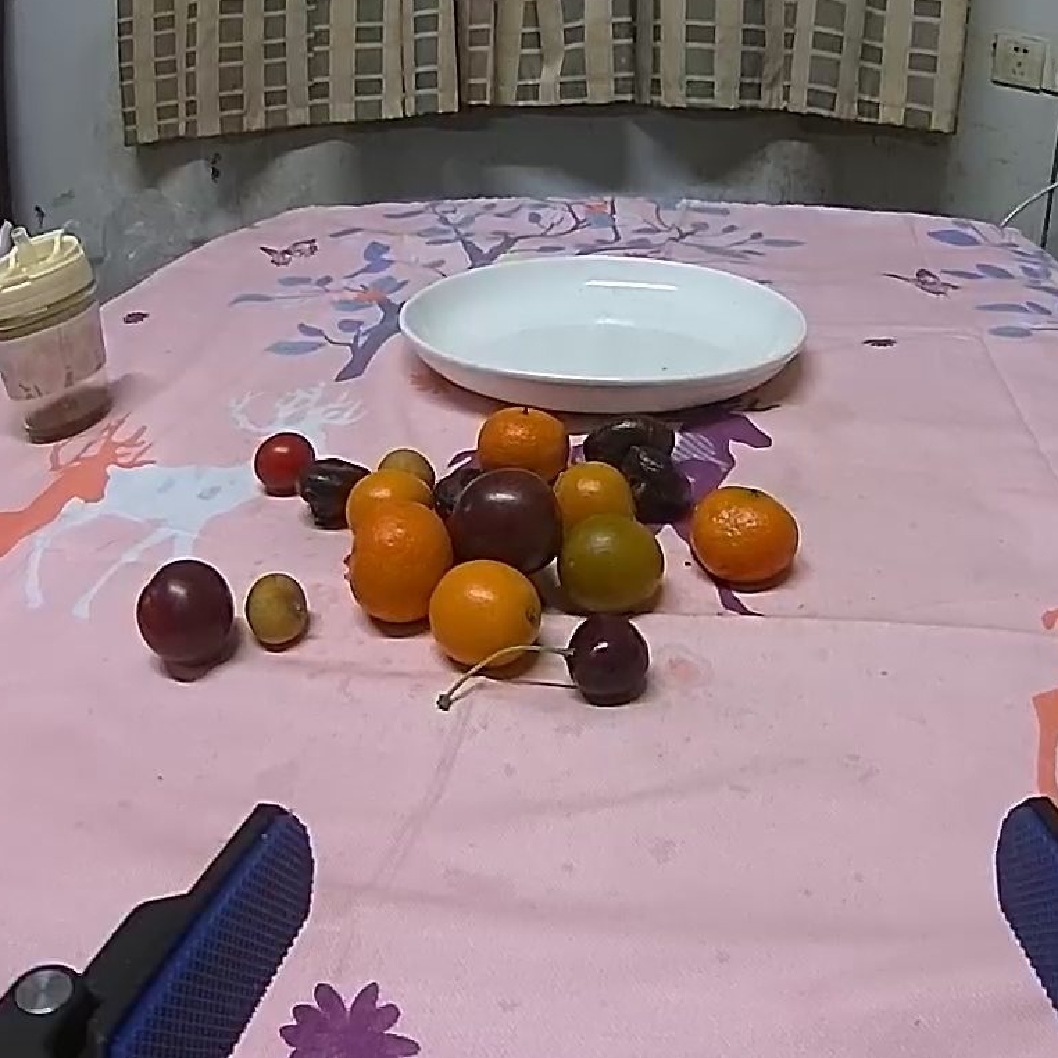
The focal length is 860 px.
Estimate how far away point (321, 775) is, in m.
0.249
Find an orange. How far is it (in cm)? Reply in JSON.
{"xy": [740, 529], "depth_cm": 33.4}
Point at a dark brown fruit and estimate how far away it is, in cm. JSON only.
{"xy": [501, 517], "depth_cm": 30.4}
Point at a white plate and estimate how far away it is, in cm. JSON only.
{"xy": [571, 335], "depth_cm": 56.8}
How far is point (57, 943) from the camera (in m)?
0.179
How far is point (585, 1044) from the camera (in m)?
0.172
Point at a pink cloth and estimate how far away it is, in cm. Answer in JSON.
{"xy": [664, 1023], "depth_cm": 17.8}
